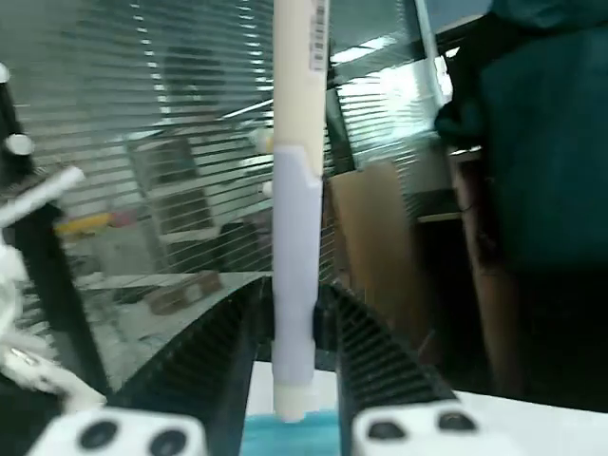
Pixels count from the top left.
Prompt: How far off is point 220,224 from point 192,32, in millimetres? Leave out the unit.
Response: 432

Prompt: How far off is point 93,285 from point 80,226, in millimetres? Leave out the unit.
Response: 105

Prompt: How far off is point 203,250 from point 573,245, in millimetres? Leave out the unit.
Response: 818

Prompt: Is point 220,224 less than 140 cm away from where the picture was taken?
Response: Yes

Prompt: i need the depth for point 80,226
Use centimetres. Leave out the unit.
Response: 74.0

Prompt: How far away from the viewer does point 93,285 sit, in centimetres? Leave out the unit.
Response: 75.1

